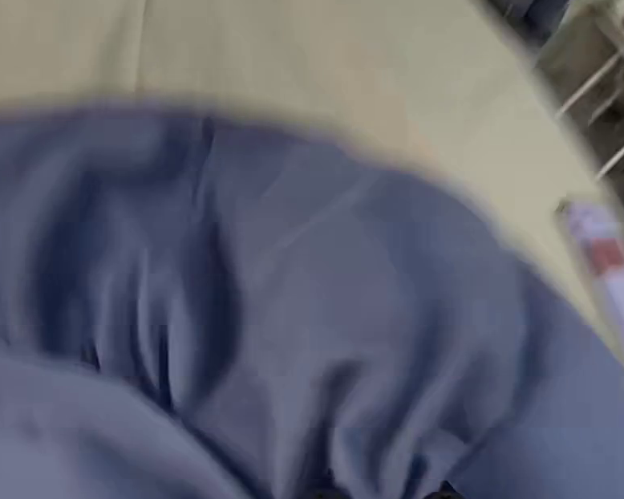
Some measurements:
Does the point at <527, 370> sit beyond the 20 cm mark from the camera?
No.

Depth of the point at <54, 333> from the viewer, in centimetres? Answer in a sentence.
The camera sees the point at <54, 333> at a depth of 15.5 cm.

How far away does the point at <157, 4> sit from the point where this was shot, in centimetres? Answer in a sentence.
The distance from the camera to the point at <157, 4> is 28.4 cm.

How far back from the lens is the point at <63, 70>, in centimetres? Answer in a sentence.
From the lens, the point at <63, 70> is about 23.1 cm away.

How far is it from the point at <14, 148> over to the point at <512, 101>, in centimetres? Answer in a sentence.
The actual distance between the point at <14, 148> and the point at <512, 101> is close to 37.1 cm.

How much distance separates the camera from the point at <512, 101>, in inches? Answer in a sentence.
Relative to the camera, the point at <512, 101> sits at a depth of 14.3 in.

